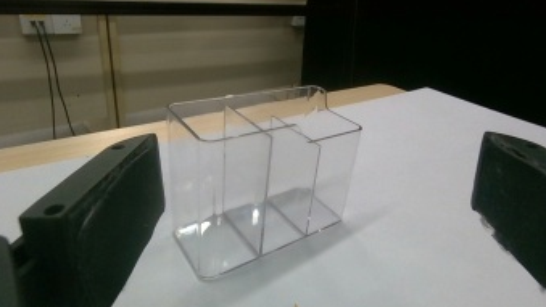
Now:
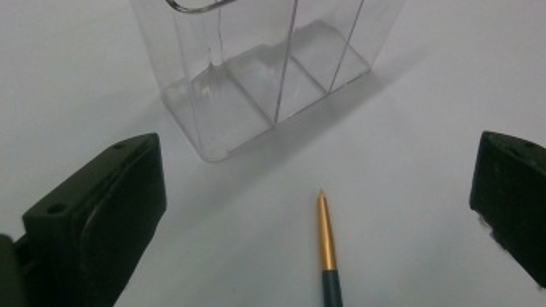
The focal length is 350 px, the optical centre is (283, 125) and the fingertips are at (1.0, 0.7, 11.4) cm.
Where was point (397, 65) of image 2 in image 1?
[362, 218]
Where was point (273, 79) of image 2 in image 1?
[258, 220]
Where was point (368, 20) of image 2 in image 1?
[326, 175]
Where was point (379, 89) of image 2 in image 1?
[349, 234]
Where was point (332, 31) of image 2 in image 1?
[305, 191]
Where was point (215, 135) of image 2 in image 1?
[210, 260]
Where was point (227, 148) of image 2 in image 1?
[220, 271]
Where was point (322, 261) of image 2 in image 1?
out of view
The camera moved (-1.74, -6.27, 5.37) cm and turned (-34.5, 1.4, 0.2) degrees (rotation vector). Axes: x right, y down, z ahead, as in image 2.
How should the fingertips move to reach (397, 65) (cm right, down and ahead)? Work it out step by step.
Match in image 1: (362, 218)
Lens distortion: small
Corrected for the turn = (362, 218) rotated by (34.5, -1.4, -0.2) degrees = (355, 0)
Disparity in y = 0 - 65 = -65 px
Pixels from centre = 0 - 125 = -125 px
Depth = (focal length * move down - pixels from centre * move ahead) / disparity = (350 * (-6.27) - (-125) * 5.37) / (-65) = (-2194.5 - (-671.25)) / (-65) = -1523.25 / (-65) = 23.4 cm
Right of the camera = (x - centre x) * depth / focal length = (397 - 283) * 23.4 / 350 = 7.6 cm
Down from the camera = (y - centre y) * depth / focal length = (65 - 125) * 23.4 / 350 = -4.0 cm
Offset = (right, down, depth) - fingertips = (7.6, -4.0, 23.4) - (1.0, 0.7, 11.4) = (6.6, -4.7, 12.0) cm
Is that point where the fingertips would close? no
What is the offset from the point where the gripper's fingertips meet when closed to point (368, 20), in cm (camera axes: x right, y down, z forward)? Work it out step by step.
Match in image 1: (326, 175)
Lens distortion: small
Corrected for the turn = (326, 175) rotated by (34.5, -1.4, -0.2) degrees = (321, -49)
Disparity in y = -49 - 20 = -69 px
Pixels from centre = -49 - 125 = -174 px
Depth = (focal length * move down - pixels from centre * move ahead) / disparity = (350 * (-6.27) - (-174) * 5.37) / (-69) = (-2194.5 - (-934.38)) / (-69) = -1260.12 / (-69) = 18.3 cm
Right of the camera = (x - centre x) * depth / focal length = (368 - 283) * 18.3 / 350 = 4.4 cm
Down from the camera = (y - centre y) * depth / focal length = (20 - 125) * 18.3 / 350 = -5.5 cm
Offset = (right, down, depth) - fingertips = (4.4, -5.5, 18.3) - (1.0, 0.7, 11.4) = (3.4, -6.2, 6.9) cm
Is that point where the fingertips would close? no
